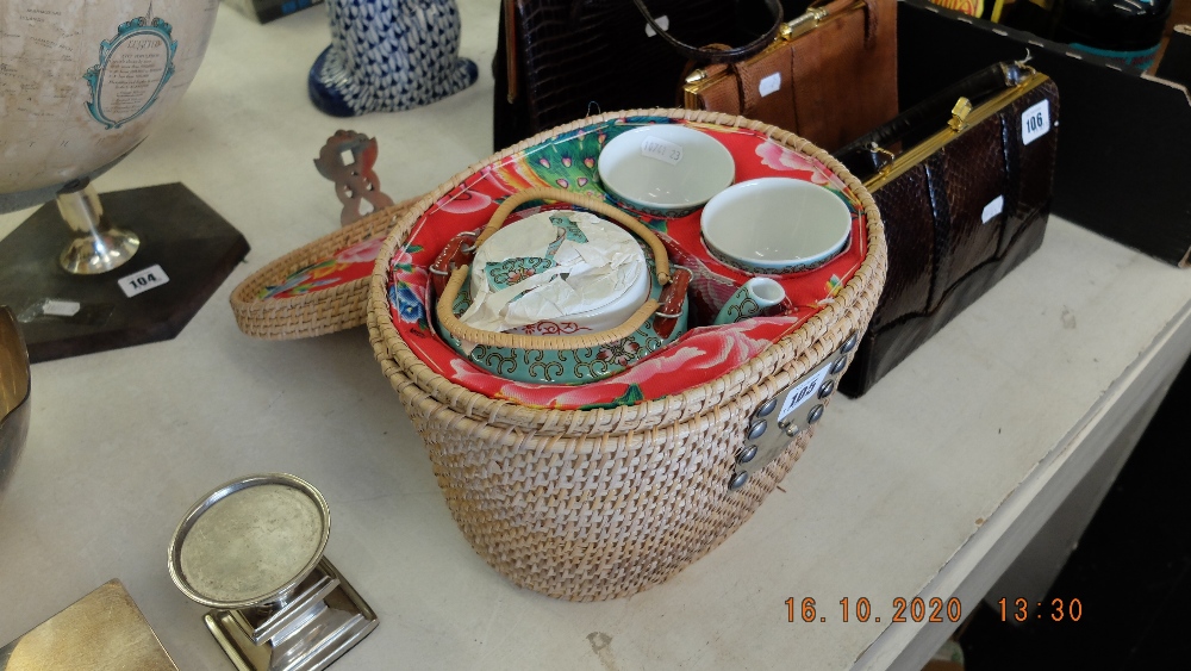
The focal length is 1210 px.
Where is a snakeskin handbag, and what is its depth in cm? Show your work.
Pixel: (953, 203)
Opposite edges: (862, 393), (1020, 62)
Apparent span = √((1020 - 862)² + (393 - 62)²) = 367 px
Actual span ≈ 21.6 cm
Depth = focal length × actual span / apparent span = 1210 × 21.6 / 367 = 71.2 cm
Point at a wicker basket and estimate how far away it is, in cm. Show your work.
Pixel: (611, 457)
Opposite edges: (450, 510), (875, 303)
Apparent span = √((875 - 450)² + (510 - 303)²) = 473 px
Actual span ≈ 21.1 cm
Depth = focal length × actual span / apparent span = 1210 × 21.1 / 473 = 54.0 cm
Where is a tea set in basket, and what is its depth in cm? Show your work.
Pixel: (604, 334)
Opposite edges: (247, 329), (880, 281)
Apparent span = √((880 - 247)² + (329 - 281)²) = 635 px
Actual span ≈ 29.8 cm
Depth = focal length × actual span / apparent span = 1210 × 29.8 / 635 = 56.8 cm
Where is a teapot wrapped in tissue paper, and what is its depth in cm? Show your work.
Pixel: (560, 293)
Opposite edges: (438, 293), (684, 291)
Apparent span = √((684 - 438)² + (293 - 291)²) = 246 px
Actual span ≈ 11.3 cm
Depth = focal length × actual span / apparent span = 1210 × 11.3 / 246 = 55.6 cm
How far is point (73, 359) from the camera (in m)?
0.758
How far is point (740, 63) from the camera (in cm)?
72.4
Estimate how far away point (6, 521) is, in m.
0.667
